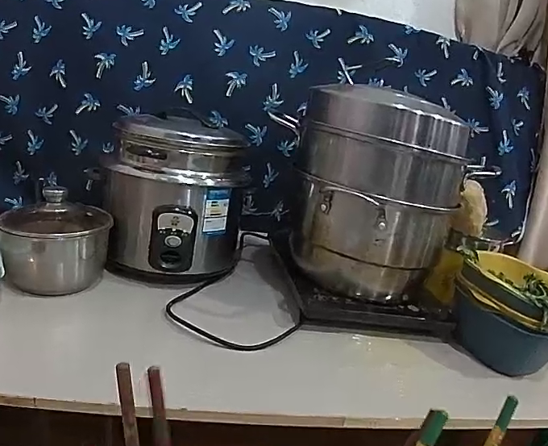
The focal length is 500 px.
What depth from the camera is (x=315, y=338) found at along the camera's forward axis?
0.724 meters

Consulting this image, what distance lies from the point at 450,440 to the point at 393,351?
21.6 cm

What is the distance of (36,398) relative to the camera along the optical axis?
468mm

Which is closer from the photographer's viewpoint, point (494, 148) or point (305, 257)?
point (305, 257)

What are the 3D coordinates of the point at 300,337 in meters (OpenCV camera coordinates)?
(0.041, 0.166, 0.715)

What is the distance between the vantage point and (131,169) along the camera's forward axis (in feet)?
2.480

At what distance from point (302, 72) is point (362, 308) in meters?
0.515

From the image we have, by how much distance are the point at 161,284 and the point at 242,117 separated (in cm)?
40.5

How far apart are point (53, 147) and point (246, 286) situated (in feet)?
1.719

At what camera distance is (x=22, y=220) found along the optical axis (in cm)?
69.3

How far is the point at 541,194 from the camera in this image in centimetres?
103.8

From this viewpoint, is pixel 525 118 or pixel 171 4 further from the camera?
pixel 525 118

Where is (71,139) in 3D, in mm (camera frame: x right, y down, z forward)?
(-419, -192, 989)

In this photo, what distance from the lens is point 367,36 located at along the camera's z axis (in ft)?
3.320

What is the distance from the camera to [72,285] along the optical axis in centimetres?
71.7

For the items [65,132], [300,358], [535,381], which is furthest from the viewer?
[65,132]

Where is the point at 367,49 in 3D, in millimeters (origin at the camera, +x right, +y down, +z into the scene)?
(211, -380, 1021)

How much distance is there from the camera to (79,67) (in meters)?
0.933

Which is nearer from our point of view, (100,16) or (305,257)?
(305,257)

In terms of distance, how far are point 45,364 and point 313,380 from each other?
1.112 feet

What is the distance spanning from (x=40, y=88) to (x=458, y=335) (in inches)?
36.81

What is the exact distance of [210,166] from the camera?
0.779 m

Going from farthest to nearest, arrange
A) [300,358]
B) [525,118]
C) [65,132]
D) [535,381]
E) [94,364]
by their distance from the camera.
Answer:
1. [525,118]
2. [65,132]
3. [535,381]
4. [300,358]
5. [94,364]
